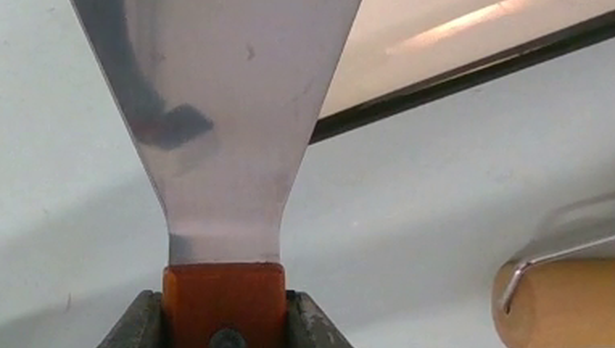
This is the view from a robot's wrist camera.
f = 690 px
Along the viewing direction, how far away is pixel (73, 266)?
[a] 28.4 cm [b] 132.8 cm [c] 61.4 cm
Answer:
[a]
Guess how far pixel (395, 169) is from the lens.
[a] 59.7 cm [b] 27.6 cm
Answer:
[b]
depth from camera for pixel (532, 144)
[a] 27.9 cm [b] 49.3 cm
Answer:
[a]
Tell me how far it is between pixel (532, 144) and pixel (243, 311).
[a] 8.2 cm [b] 12.5 cm [c] 19.1 cm
Answer:
[c]
